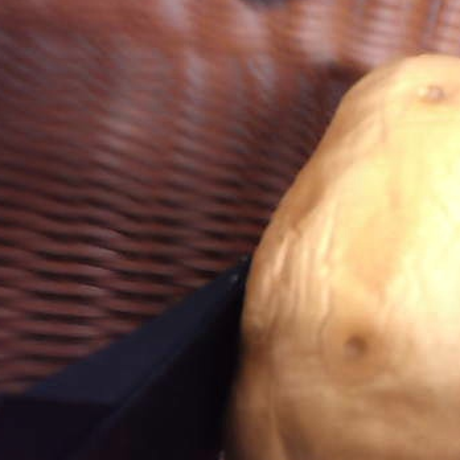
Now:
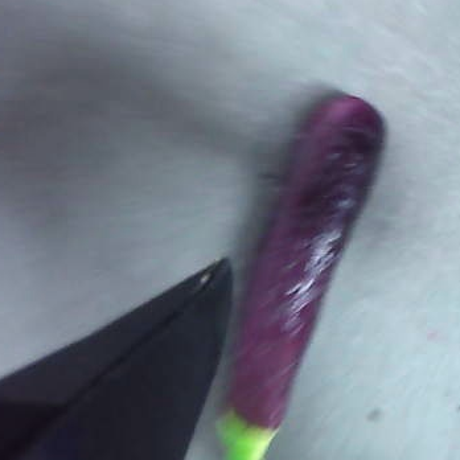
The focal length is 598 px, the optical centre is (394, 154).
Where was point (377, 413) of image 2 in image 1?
out of view
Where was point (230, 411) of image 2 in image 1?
out of view
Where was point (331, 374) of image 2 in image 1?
out of view
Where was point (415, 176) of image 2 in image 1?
out of view
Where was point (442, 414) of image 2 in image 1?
out of view
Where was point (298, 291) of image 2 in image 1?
out of view
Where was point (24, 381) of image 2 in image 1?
on the gripper
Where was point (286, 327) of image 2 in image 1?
out of view
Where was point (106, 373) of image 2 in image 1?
on the gripper
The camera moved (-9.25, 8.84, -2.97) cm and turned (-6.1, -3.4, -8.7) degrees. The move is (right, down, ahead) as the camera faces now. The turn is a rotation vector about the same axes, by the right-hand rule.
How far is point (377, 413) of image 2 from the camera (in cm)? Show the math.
Match in image 1: out of view, so can't triangulate
Depth ≈ 27.8 cm
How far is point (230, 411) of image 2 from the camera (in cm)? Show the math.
Match in image 1: out of view, so can't triangulate
Depth ≈ 25.5 cm
